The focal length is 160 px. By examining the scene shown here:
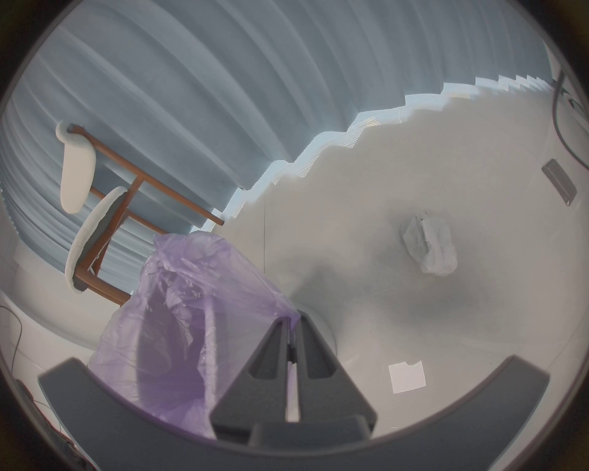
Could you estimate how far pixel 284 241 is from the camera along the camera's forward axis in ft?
1.390

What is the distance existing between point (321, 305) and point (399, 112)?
0.667 metres

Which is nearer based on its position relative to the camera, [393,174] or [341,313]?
[341,313]

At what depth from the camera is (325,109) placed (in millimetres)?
433

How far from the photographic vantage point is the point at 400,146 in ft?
1.165

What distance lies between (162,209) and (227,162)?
502mm

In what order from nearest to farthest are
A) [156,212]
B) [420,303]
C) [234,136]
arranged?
[420,303]
[234,136]
[156,212]

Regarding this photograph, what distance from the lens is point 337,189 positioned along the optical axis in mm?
408

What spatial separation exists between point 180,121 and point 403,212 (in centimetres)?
64.5

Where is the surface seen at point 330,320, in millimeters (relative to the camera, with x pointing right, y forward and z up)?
(64, 262, -151)

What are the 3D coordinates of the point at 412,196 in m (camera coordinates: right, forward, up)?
(0.245, 0.280, 0.081)

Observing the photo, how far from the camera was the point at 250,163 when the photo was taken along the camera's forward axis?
569 mm

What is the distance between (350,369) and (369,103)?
29.00 inches

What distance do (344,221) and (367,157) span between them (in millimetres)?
220

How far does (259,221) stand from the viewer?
540 mm

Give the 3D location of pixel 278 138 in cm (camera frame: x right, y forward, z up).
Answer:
(-5.2, 45.8, 30.6)

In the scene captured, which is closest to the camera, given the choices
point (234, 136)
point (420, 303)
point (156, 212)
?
point (420, 303)

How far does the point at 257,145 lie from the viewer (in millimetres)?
558

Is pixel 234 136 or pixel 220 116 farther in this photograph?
pixel 234 136

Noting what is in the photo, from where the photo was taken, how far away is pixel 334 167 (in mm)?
459

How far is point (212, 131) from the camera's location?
435 mm

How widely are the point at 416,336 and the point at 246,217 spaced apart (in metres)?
0.604

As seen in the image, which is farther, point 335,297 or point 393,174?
point 393,174
